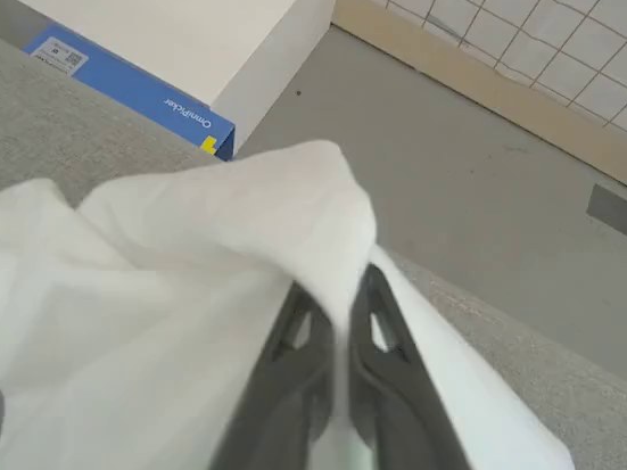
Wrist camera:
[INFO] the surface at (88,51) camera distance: 49.6 centimetres
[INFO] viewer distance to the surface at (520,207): 68.1 centimetres
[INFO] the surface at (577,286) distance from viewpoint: 64.6 centimetres
